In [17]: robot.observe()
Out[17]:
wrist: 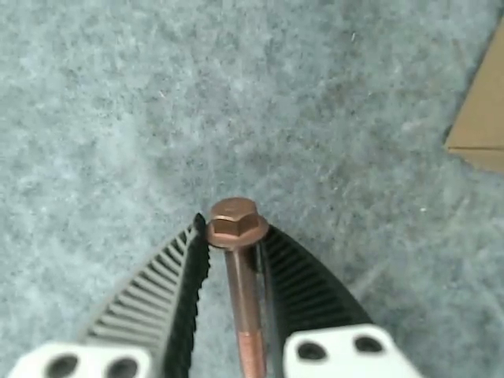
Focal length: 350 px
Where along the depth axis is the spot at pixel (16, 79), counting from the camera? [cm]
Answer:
12.6 cm
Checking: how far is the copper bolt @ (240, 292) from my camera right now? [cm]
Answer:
11.6 cm
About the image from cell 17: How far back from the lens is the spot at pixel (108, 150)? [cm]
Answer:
13.0 cm
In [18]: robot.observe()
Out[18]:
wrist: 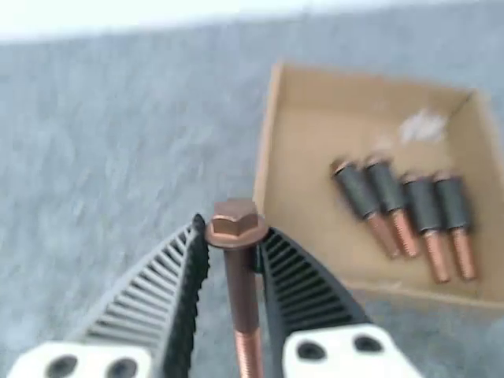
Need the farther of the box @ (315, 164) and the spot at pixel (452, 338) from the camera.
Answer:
the box @ (315, 164)
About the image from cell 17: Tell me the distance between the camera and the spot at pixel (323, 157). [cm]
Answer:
13.3 cm
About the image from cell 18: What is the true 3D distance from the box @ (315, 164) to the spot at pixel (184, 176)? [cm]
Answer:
9.5 cm
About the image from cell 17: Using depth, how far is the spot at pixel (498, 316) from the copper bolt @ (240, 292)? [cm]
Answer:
10.8 cm
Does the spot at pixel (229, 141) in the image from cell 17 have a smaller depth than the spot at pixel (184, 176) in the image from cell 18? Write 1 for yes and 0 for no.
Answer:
1
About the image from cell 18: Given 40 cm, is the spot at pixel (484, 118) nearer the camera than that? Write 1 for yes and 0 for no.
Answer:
1
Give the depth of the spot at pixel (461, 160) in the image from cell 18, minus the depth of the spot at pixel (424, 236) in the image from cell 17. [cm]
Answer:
12.0 cm
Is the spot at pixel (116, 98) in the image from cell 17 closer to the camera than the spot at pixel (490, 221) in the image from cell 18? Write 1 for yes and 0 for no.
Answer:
1
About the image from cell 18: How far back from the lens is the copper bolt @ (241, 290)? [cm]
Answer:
11.7 cm
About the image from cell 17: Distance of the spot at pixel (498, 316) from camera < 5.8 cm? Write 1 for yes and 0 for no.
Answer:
0
